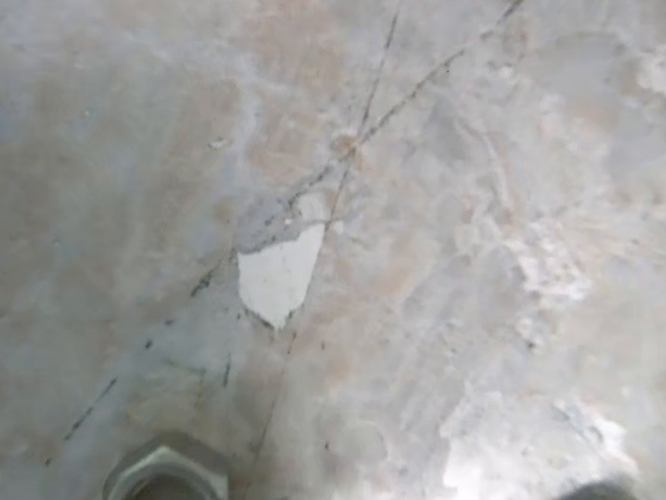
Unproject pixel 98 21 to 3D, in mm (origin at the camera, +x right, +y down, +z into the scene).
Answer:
(-43, -38, 103)

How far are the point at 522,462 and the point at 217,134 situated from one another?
91 mm

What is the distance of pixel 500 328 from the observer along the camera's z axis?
0.370ft

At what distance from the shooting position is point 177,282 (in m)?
0.10

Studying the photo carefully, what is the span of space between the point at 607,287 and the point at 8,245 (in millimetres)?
122

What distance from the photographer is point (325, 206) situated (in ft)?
0.36

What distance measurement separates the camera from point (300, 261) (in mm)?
108

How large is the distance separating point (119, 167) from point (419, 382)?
0.07 meters

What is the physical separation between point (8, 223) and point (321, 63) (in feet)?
0.22

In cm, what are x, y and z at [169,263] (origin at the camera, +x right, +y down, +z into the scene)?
(-3.3, 0.3, 10.5)

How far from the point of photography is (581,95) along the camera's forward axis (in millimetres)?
115

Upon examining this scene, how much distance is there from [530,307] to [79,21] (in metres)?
0.10

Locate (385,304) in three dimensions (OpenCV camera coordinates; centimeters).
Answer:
(1.0, 1.1, 11.0)

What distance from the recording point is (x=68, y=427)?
0.10 metres

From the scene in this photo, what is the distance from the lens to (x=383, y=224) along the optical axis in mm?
110

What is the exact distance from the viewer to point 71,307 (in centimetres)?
10.2

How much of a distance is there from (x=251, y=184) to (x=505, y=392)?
6.7 cm

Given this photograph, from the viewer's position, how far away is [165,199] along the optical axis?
105mm
